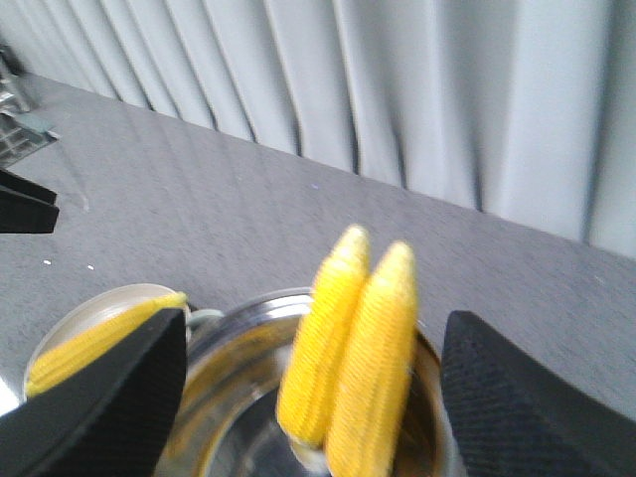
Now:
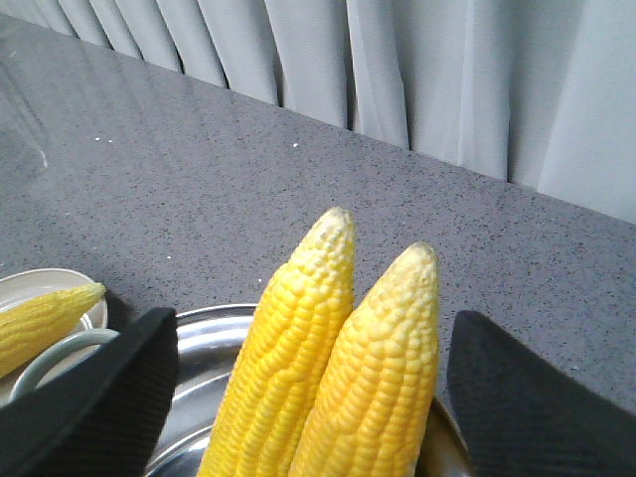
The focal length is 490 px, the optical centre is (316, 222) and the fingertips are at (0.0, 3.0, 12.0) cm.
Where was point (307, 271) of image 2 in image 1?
[344, 260]
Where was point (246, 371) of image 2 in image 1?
[311, 319]
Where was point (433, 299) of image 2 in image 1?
[413, 270]
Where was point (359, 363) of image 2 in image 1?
[375, 305]
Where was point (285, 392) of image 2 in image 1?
[335, 329]
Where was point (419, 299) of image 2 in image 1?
[405, 269]
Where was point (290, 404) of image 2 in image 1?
[338, 337]
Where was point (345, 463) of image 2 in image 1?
[374, 363]
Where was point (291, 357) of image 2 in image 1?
[337, 308]
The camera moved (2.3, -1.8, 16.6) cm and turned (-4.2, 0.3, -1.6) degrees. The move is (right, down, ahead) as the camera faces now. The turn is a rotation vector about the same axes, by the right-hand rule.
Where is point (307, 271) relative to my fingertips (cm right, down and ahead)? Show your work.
In image 1: (344, 260)
Lens distortion: small
With the camera's turn undone = (344, 260) rotated by (4.2, -0.3, 1.6) degrees = (341, 225)
Shift in y = 225 − 271 = -46 px
Pixels from centre = 225 − 222 = 3 px
Depth = (focal length × move down − pixels from centre × move ahead) ÷ shift = (490 × (-1.8) − 3 × 16.6) ÷ (-46) = (-882 − 49.8) ÷ (-46) = -931.8 ÷ (-46) = 20.3 cm
Right of the camera = (x − centre x) × depth ÷ focal length = (307 − 316) × 20.3 ÷ 490 = -0.4 cm
Down from the camera = (y − centre y) × depth ÷ focal length = (271 − 222) × 20.3 ÷ 490 = 2.0 cm
From the fingertips = (right, down, depth) − fingertips = (-0.4, 2.0, 20.3) − (0.0, 3.0, 12.0) = (-0.4, -1.0, 8.3) cm
Between the fingers? no
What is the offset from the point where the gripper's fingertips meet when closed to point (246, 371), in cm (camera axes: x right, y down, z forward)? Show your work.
In image 1: (311, 319)
Lens distortion: small
With the camera's turn undone = (311, 319) rotated by (4.2, -0.3, 1.6) degrees = (306, 282)
Shift in y = 282 − 371 = -89 px
Pixels from centre = 282 − 222 = 60 px
Depth = (focal length × move down − pixels from centre × move ahead) ÷ shift = (490 × (-1.8) − 60 × 16.6) ÷ (-89) = (-882 − 996) ÷ (-89) = -1878 ÷ (-89) = 21.1 cm
Right of the camera = (x − centre x) × depth ÷ focal length = (246 − 316) × 21.1 ÷ 490 = -3.0 cm
Down from the camera = (y − centre y) × depth ÷ focal length = (371 − 222) × 21.1 ÷ 490 = 6.4 cm
From the fingertips = (right, down, depth) − fingertips = (-3.0, 6.4, 21.1) − (0.0, 3.0, 12.0) = (-3.0, 3.4, 9.1) cm
Between the fingers? no
